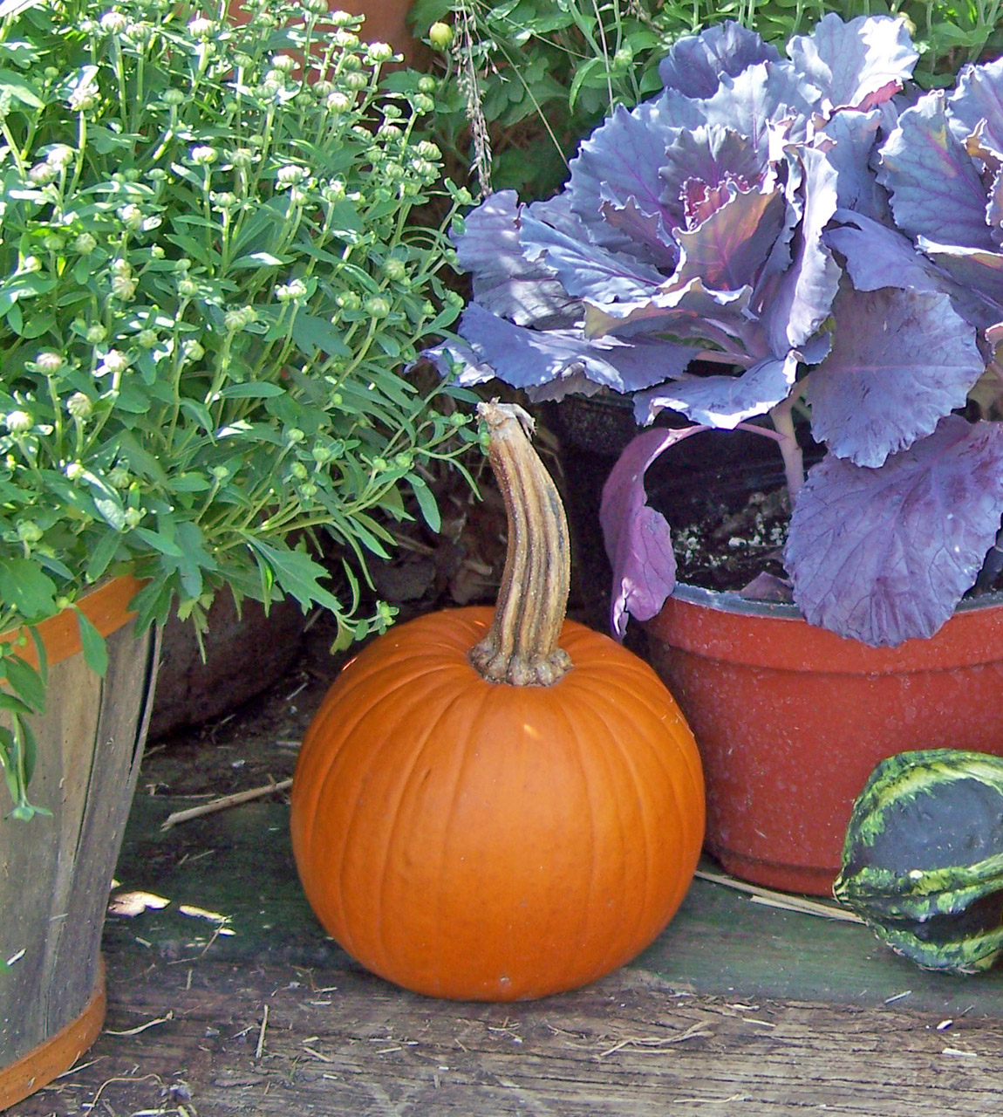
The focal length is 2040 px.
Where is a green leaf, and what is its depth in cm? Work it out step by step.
Location: (296, 574)
Edge pixels: (250, 537), (338, 609)
Size in pixels = √((338 - 250)² + (609 - 537)²) = 114 px
Real size ≈ 4.3 cm
Distance = focal length · real size / size in pixels = 2040 · 4.3 / 114 = 76.9 cm
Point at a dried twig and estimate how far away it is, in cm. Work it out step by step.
Location: (780, 898)
Edge pixels: (695, 873), (863, 921)
Size in pixels = √((863 - 695)² + (921 - 873)²) = 175 px
Real size ≈ 8.1 cm
Distance = focal length · real size / size in pixels = 2040 · 8.1 / 175 = 94.4 cm
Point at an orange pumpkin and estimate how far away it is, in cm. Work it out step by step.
Location: (497, 783)
Edge pixels: (470, 997), (524, 412)
Size in pixels = √((524 - 470)² + (997 - 412)²) = 587 px
Real size ≈ 25.1 cm
Distance = focal length · real size / size in pixels = 2040 · 25.1 / 587 = 87.2 cm
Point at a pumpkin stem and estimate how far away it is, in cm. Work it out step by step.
Location: (526, 559)
Edge pixels: (517, 406), (530, 685)
Size in pixels = √((530 - 517)² + (685 - 406)²) = 279 px
Real size ≈ 12.2 cm
Distance = focal length · real size / size in pixels = 2040 · 12.2 / 279 = 89.2 cm
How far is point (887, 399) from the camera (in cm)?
85.7
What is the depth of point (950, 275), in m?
0.883
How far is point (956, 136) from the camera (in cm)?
87.3
